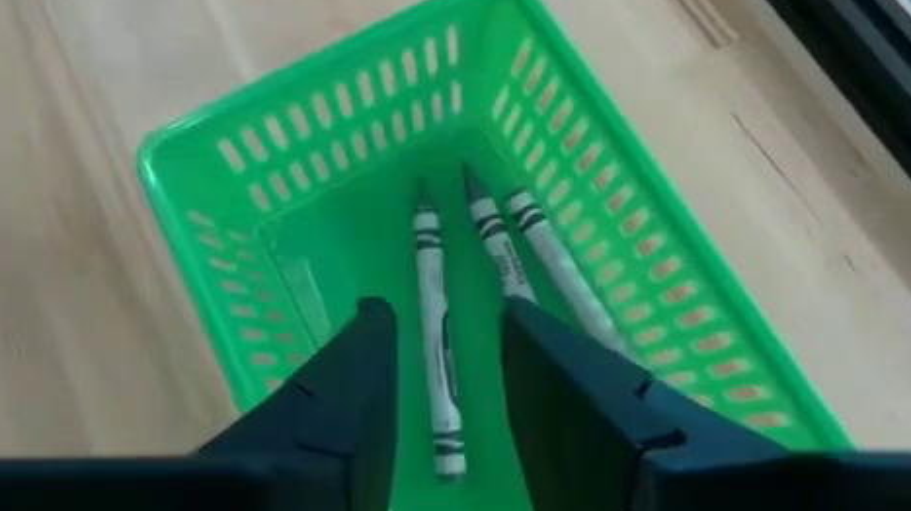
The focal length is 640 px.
Operator check: the green basket @ (350, 180) left or right of TCP?
(1) right
(2) left
2
